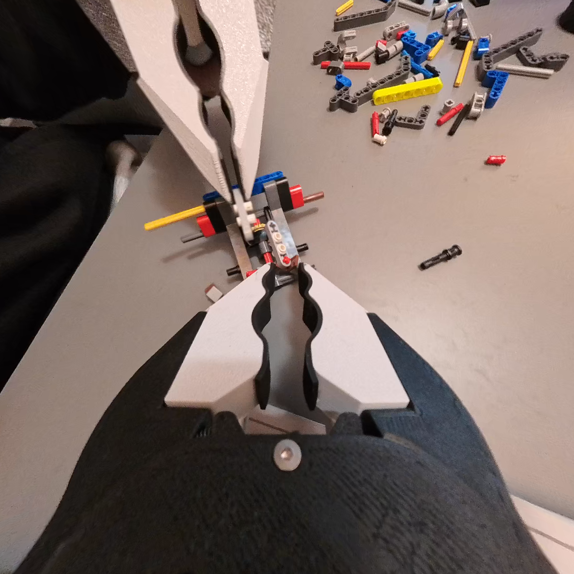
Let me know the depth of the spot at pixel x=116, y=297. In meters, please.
around 0.184 m
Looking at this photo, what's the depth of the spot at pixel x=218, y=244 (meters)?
around 0.187 m
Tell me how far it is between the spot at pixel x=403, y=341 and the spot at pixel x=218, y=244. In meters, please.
around 0.149 m
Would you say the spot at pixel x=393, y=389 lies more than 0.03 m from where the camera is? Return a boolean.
true
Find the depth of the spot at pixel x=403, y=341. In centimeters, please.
around 8.2 cm
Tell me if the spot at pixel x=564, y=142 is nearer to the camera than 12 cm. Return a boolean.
false
